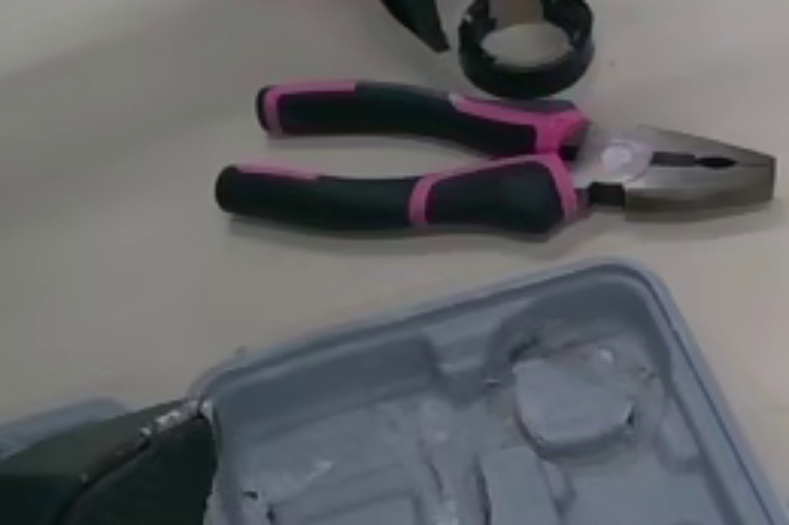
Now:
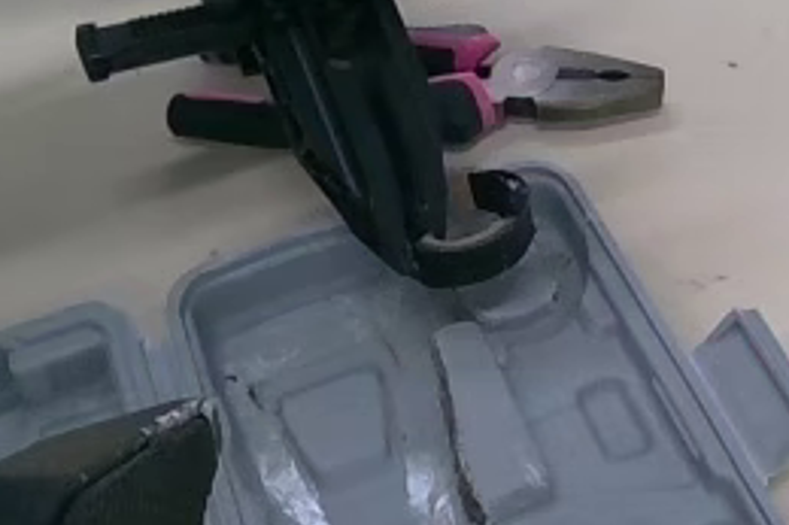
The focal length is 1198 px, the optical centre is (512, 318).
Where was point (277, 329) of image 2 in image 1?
[306, 439]
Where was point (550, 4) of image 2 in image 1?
[651, 79]
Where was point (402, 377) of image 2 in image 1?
[441, 507]
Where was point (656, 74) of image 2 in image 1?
[767, 162]
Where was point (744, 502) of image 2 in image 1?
out of view
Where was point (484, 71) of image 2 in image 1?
[568, 153]
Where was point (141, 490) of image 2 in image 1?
on the gripper
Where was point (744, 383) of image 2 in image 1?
out of view
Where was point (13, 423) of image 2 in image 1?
out of view
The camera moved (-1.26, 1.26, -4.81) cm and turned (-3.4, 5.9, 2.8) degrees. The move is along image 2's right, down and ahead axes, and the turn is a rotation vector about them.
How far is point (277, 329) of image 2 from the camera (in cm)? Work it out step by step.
Same point in image 1: (306, 439)
Lens distortion: small
With the camera's turn undone = (306, 439) rotated by (3.4, -5.9, -2.8) degrees = (182, 383)
Shift in x = 182 − 277 = -95 px
Pixels from centre = 182 − 512 = -330 px
Depth = (focal length × move right − pixels from centre × move ahead) ÷ shift = (1198 × (-1.26) − (-330) × (-4.81)) ÷ (-95) = (-1509.48 − 1587.3) ÷ (-95) = -3096.78 ÷ (-95) = 32.6 cm
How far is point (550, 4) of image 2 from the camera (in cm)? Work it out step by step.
Same point in image 1: (651, 79)
Lens distortion: small
With the camera's turn undone = (651, 79) rotated by (3.4, -5.9, -2.8) degrees = (514, 2)
Shift in x = 514 − 550 = -36 px
Pixels from centre = 514 − 512 = 2 px
Depth = (focal length × move right − pixels from centre × move ahead) ÷ shift = (1198 × (-1.26) − 2 × (-4.81)) ÷ (-36) = (-1509.48 − (-9.62)) ÷ (-36) = -1499.86 ÷ (-36) = 41.7 cm
